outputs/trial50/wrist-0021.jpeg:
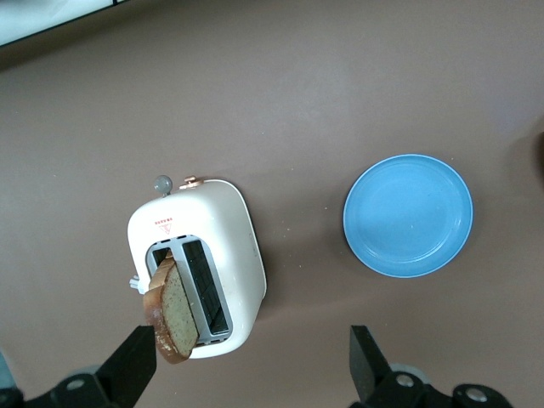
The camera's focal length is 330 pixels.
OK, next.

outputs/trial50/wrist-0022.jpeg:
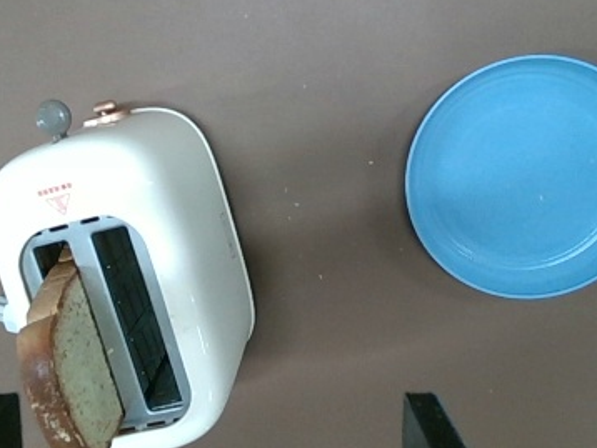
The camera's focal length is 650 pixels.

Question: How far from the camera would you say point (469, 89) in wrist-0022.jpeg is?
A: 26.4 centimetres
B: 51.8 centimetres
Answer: B

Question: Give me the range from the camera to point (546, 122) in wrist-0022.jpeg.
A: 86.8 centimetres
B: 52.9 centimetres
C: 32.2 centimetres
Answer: B

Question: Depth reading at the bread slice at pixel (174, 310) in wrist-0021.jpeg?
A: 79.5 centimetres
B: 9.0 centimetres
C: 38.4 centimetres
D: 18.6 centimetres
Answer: C

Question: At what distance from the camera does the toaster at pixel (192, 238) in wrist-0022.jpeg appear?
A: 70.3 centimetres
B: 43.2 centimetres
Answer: B

